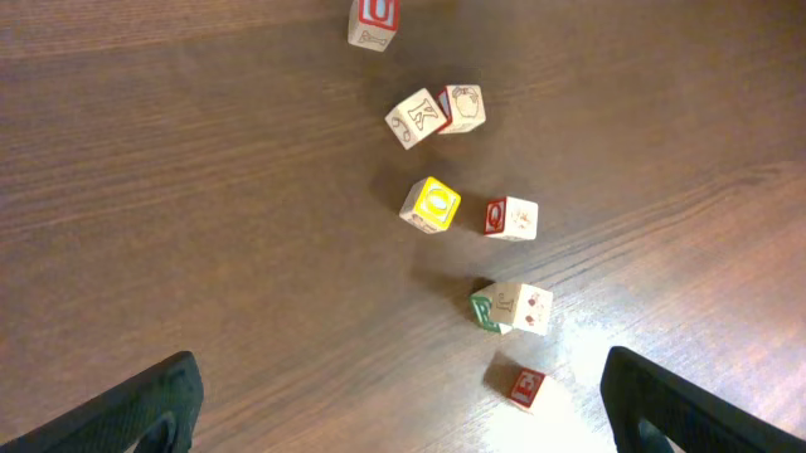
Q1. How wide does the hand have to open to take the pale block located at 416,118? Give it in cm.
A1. 3.8 centimeters

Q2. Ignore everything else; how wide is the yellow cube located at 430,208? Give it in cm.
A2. 3.7 centimeters

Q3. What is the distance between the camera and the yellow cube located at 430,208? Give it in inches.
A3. 11.7 inches

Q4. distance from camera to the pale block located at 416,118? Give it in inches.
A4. 11.9 inches

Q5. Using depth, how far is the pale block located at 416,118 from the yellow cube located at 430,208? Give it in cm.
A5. 6.7 centimeters

